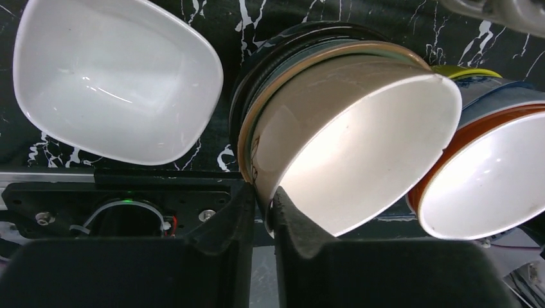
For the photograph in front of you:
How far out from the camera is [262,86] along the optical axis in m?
0.140

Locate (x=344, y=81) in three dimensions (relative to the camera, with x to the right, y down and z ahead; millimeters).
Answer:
(31, -31, 112)

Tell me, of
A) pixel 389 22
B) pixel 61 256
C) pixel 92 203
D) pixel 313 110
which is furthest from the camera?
pixel 92 203

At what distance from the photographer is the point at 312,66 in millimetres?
128

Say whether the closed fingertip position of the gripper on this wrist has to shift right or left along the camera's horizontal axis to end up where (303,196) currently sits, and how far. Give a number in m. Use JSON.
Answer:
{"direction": "right", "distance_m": 0.025}

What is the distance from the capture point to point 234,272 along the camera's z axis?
0.079 metres

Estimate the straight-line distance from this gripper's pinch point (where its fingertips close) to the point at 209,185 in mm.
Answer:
147

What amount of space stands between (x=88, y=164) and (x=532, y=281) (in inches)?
35.82

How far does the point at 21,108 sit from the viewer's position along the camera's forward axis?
15.2cm

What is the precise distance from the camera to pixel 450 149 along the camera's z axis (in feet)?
0.550

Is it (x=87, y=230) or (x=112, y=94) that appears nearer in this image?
(x=112, y=94)

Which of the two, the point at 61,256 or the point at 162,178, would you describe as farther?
the point at 162,178

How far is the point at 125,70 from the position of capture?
0.191 metres

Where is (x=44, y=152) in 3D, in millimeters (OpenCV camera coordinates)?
(-183, -4, 224)

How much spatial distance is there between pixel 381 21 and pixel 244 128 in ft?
0.507

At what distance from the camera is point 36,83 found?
0.154 meters

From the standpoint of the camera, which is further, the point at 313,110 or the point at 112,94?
the point at 112,94

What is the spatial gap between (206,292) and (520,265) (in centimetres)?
87.8

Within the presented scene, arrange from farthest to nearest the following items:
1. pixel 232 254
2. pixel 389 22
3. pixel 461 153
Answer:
pixel 389 22 → pixel 461 153 → pixel 232 254

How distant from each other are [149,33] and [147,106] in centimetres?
5.3

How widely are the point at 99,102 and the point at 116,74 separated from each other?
0.022 m

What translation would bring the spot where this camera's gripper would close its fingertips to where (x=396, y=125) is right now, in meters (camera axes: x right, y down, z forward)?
(0.079, -0.036, 0.016)

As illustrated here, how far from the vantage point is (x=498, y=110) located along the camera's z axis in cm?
16.3

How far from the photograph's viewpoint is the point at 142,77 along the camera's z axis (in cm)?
19.7

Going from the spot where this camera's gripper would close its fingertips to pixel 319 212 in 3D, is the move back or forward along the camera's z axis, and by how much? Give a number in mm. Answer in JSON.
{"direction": "forward", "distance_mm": 31}

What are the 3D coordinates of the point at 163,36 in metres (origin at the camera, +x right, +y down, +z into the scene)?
(-0.066, -0.076, 0.174)

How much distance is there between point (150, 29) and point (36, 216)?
220mm
